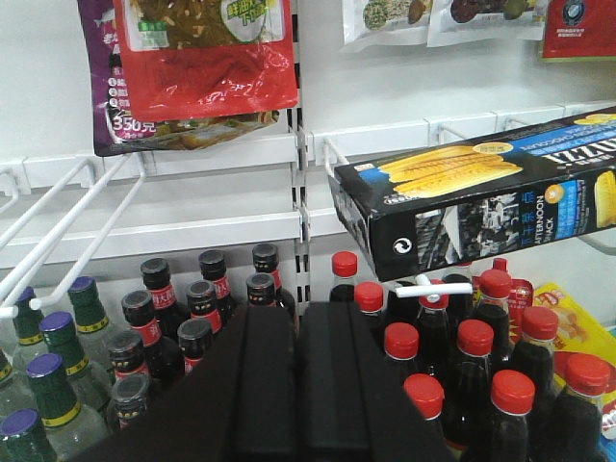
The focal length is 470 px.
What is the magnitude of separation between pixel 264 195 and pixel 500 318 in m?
0.30

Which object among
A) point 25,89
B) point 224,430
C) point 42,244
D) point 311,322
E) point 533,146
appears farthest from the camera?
point 25,89

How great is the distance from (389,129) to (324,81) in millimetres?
91

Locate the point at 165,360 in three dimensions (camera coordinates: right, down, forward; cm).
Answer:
(-13.8, 15.9, 51.3)

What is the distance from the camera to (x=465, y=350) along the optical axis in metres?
0.43

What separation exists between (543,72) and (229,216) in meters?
0.41

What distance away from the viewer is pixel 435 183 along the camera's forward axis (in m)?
0.24

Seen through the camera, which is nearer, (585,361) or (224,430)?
(224,430)

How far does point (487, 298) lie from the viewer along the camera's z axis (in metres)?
0.51

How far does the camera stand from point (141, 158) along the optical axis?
0.50 meters

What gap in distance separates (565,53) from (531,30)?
0.227 feet

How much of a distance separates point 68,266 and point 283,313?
0.53m

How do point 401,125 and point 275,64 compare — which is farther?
point 401,125

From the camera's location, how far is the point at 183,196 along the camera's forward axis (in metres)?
0.56

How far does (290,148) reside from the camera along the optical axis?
0.53 metres

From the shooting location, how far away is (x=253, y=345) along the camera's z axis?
97mm

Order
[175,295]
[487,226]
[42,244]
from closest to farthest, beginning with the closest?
[487,226] → [42,244] → [175,295]

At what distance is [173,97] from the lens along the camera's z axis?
1.346ft

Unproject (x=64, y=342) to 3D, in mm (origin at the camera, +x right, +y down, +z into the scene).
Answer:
(-233, 132, 488)

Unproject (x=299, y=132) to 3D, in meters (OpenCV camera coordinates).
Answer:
(0.007, -0.093, 0.551)

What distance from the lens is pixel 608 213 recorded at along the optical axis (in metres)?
0.24

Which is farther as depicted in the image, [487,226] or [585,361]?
[585,361]

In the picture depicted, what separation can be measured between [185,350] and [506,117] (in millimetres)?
437
